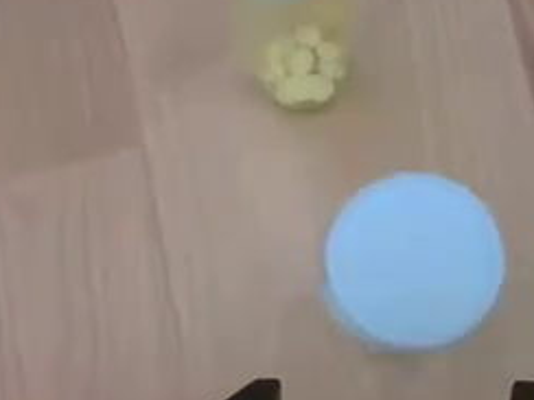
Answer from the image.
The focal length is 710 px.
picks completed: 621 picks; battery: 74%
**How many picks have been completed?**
621 picks

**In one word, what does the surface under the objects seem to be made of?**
Wood

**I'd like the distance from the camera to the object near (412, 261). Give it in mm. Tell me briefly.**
Somewhere near 103 mm.

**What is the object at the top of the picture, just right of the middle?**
It looks like a small see-through container holding pale yellow pieces that resemble pills.

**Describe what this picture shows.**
A blurry view from above shows a round light blue object and a small clear container of pale yellow pieces on a light wooden surface, with dark gripper tips at the bottom edge.

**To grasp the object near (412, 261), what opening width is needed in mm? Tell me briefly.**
26 mm, roughly.

